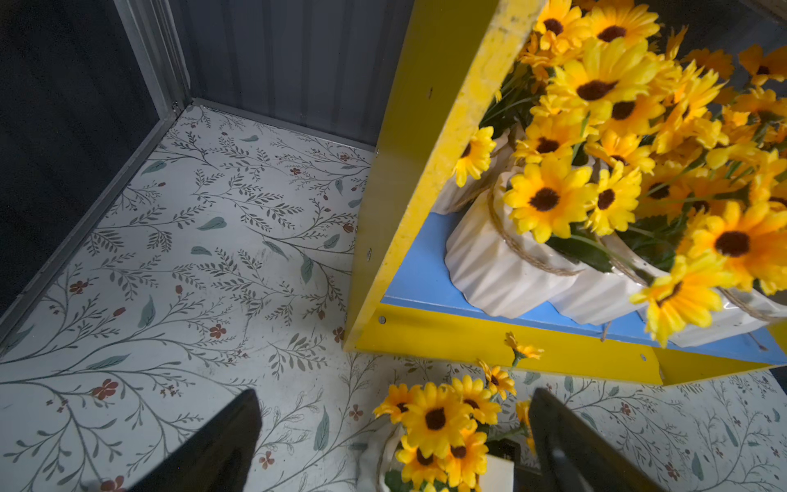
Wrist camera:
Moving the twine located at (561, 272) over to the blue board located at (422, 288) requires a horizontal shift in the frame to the left.
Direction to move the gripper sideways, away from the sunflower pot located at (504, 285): left.
